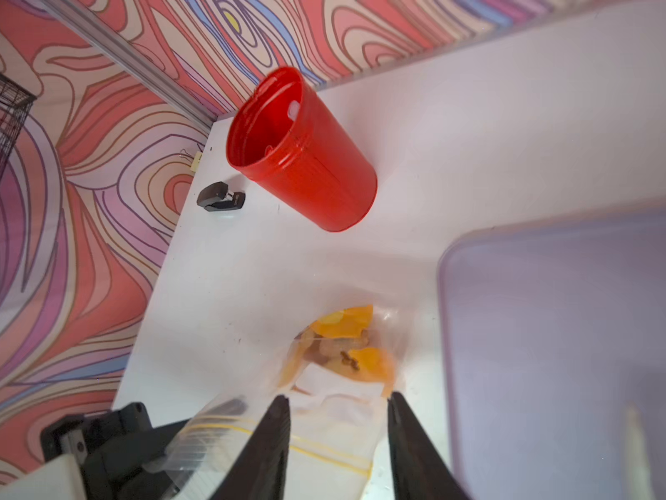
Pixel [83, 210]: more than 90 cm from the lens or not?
nope

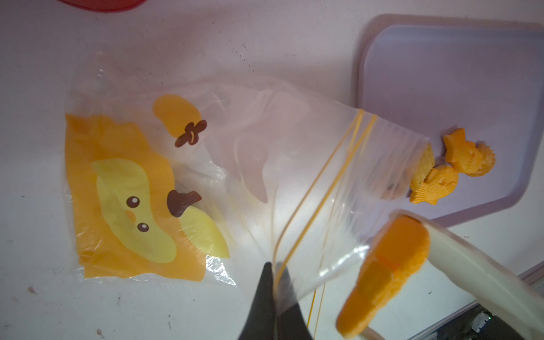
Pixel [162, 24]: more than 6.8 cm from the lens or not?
yep

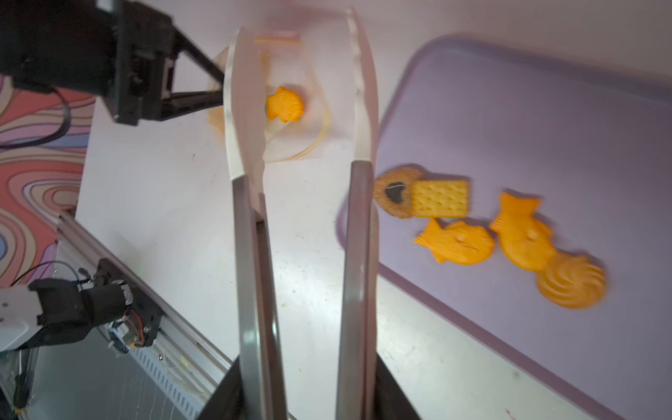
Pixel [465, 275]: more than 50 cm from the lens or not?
nope

